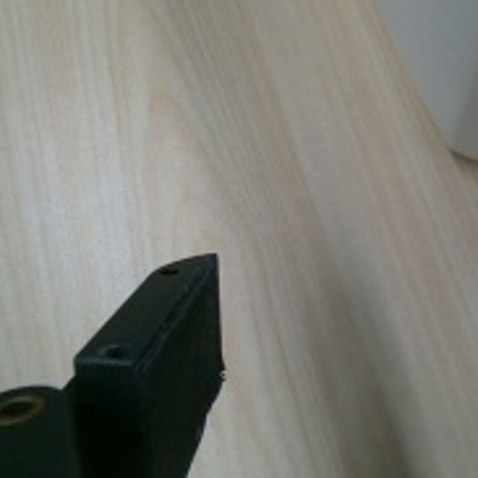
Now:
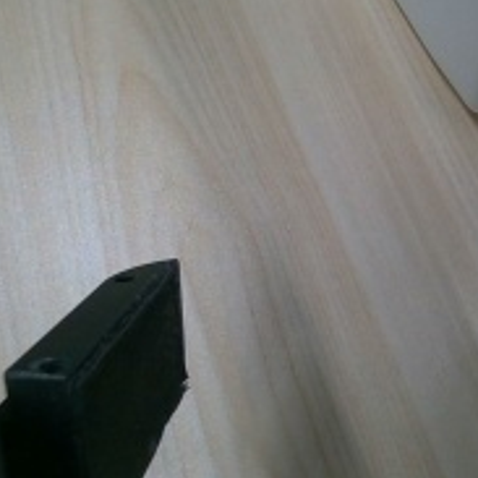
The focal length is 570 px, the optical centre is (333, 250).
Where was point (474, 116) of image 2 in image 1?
[453, 153]
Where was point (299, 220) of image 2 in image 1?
[297, 235]
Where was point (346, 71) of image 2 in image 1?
[346, 105]
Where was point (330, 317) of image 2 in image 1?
[318, 319]
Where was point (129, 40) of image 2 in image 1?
[159, 65]
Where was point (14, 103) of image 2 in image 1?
[59, 117]
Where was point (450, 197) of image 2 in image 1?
[427, 222]
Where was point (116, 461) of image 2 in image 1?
on the gripper
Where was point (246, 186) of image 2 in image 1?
[254, 202]
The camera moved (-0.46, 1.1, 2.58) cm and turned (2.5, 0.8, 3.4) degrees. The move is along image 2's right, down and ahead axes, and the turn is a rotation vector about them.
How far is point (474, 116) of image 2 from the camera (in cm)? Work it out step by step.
In image 1: (453, 153)
Lens distortion: small
With the camera's turn undone = (453, 153) rotated by (-2.5, -0.8, -3.4) degrees = (439, 172)
Disparity in y = 172 - 116 = 56 px
Pixels from centre = 172 - 250 = -78 px
Depth = (focal length * move down - pixels from centre * move ahead) / disparity = (570 * 1.1 - (-78) * 2.58) / 56 = (627 - (-201.24)) / 56 = 828.24 / 56 = 14.8 cm
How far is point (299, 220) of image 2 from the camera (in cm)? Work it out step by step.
In image 1: (297, 235)
Lens distortion: small
With the camera's turn undone = (297, 235) rotated by (-2.5, -0.8, -3.4) degrees = (289, 262)
Disparity in y = 262 - 220 = 42 px
Pixels from centre = 262 - 250 = 12 px
Depth = (focal length * move down - pixels from centre * move ahead) / disparity = (570 * 1.1 - 12 * 2.58) / 42 = (627 - 30.96) / 42 = 596.04 / 42 = 14.2 cm
